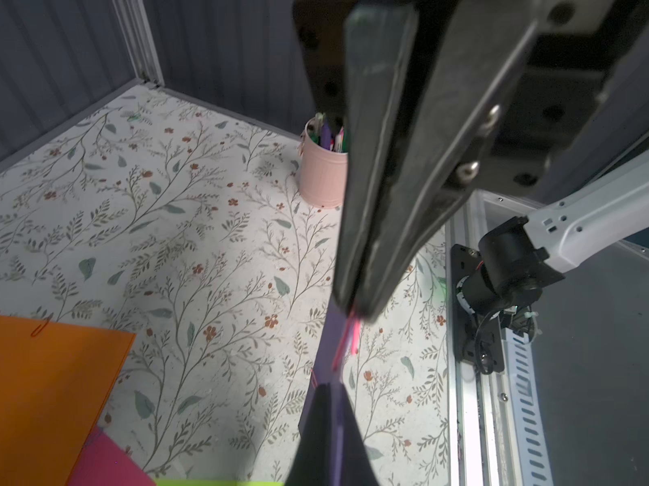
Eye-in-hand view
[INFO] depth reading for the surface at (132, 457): 27cm
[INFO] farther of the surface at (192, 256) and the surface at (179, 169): the surface at (179, 169)
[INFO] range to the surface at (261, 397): 32cm
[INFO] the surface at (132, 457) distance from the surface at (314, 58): 36cm
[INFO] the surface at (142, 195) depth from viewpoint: 44cm
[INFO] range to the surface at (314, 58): 10cm
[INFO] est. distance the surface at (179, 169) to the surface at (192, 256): 18cm
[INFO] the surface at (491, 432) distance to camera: 34cm
